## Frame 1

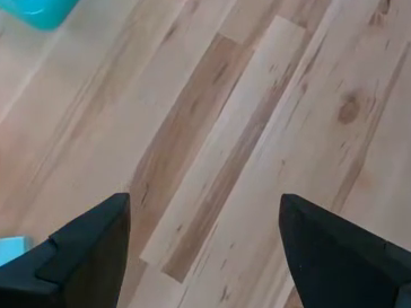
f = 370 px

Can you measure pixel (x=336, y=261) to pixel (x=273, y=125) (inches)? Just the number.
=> 11.3
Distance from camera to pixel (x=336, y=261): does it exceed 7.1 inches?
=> no
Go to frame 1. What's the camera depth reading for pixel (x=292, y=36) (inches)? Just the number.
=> 14.8
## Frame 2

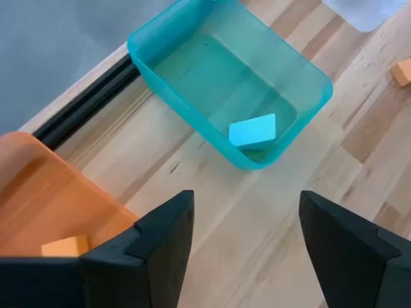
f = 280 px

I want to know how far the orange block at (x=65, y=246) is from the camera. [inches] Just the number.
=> 9.9
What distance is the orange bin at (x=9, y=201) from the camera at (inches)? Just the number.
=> 11.3
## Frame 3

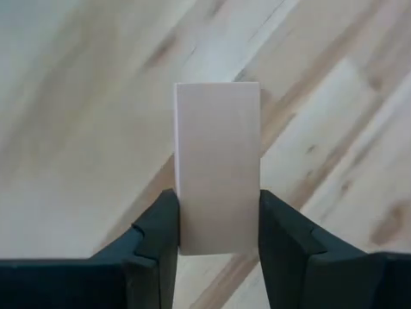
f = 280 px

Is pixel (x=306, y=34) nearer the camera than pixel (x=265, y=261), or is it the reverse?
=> pixel (x=265, y=261)
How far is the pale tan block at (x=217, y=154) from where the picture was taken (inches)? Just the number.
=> 3.9
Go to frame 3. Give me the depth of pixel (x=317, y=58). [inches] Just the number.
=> 6.7
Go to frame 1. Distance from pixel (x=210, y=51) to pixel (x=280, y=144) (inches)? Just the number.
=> 4.5
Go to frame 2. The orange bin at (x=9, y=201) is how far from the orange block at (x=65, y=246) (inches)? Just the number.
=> 3.4
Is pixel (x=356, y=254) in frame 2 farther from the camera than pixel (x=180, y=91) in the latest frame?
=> no
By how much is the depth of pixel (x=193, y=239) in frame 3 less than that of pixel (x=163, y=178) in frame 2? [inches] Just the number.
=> 8.1
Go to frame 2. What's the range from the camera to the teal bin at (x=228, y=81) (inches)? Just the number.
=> 13.3
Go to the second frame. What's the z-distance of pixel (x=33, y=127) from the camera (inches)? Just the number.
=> 11.8
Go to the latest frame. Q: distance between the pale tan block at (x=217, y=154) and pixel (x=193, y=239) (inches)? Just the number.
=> 1.2
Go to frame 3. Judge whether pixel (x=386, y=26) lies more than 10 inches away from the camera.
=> no
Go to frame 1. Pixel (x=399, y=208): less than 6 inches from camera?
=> no
